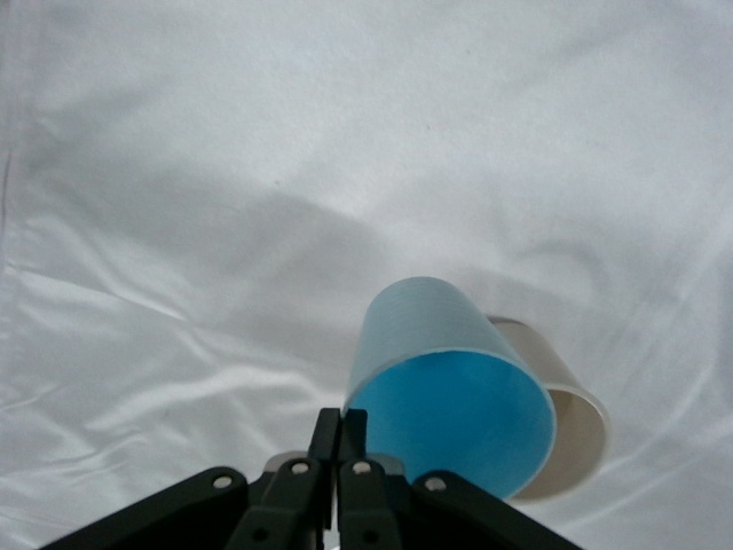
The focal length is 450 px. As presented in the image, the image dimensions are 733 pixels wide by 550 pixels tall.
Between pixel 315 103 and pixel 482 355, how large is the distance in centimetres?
17.6

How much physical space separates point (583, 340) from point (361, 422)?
248 millimetres

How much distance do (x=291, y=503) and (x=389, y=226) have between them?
21.8cm

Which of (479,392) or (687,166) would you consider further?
(687,166)

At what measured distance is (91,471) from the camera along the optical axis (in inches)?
14.78

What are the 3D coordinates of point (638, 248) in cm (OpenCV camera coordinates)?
(18.7, -2.2, 30.7)

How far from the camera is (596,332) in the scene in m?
0.333

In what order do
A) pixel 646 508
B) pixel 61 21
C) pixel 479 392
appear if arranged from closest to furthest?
pixel 479 392 < pixel 61 21 < pixel 646 508

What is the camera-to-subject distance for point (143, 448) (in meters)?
0.367

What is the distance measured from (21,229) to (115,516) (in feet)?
0.904

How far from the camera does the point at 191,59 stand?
256 mm

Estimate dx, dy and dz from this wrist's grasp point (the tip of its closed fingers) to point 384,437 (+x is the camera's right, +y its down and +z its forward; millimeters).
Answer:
(17, 7, 31)

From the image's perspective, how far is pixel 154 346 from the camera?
32.9 centimetres

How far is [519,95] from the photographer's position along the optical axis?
10.52 inches

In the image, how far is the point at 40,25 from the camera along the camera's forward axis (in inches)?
9.76

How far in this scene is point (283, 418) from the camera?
1.173 ft

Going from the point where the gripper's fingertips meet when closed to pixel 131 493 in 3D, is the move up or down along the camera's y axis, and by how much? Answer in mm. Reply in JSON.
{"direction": "down", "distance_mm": 125}

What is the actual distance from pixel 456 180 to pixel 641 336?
0.192 m

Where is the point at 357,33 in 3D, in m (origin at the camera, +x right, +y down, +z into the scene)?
(-0.007, -0.141, 0.253)

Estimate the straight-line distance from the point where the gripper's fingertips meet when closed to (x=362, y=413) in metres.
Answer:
0.018

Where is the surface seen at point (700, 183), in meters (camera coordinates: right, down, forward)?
(0.218, -0.063, 0.291)

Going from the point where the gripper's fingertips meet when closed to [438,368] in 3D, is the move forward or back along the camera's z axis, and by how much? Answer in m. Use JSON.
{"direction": "forward", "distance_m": 0.077}

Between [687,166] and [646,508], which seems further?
[646,508]

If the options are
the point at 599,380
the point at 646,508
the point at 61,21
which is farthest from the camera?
the point at 646,508

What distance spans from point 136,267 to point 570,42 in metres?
0.311

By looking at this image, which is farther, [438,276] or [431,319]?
[438,276]

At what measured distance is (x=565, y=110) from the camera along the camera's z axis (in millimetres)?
271
